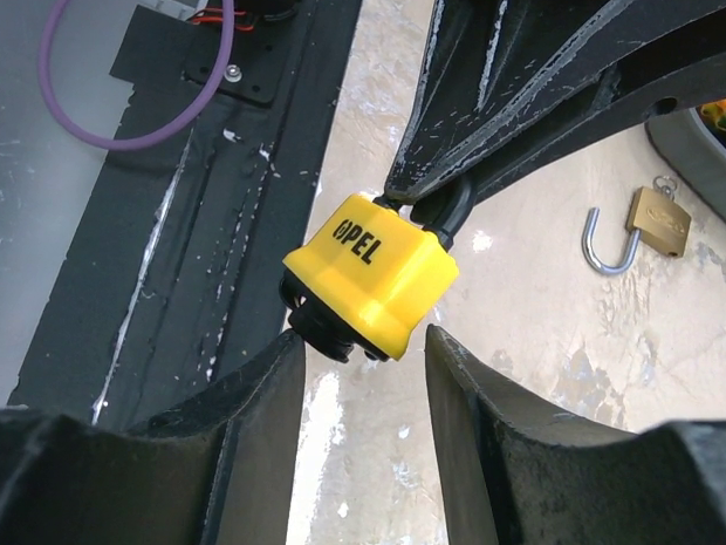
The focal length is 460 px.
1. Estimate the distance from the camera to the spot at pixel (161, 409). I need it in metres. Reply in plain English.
The spot at pixel (161, 409) appears at a camera distance of 0.302 metres.
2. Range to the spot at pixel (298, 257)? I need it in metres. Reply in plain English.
As far as I can tell, the spot at pixel (298, 257) is 0.142 metres from the camera.
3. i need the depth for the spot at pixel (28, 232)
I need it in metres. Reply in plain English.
Measured from the camera, the spot at pixel (28, 232) is 0.301 metres away.
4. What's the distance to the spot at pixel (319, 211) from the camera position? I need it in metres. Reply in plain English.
The camera's distance to the spot at pixel (319, 211) comes out to 0.370 metres.
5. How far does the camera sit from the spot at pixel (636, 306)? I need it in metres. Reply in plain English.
The spot at pixel (636, 306) sits 0.441 metres from the camera.
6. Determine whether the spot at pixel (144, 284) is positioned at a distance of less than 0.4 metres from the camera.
yep
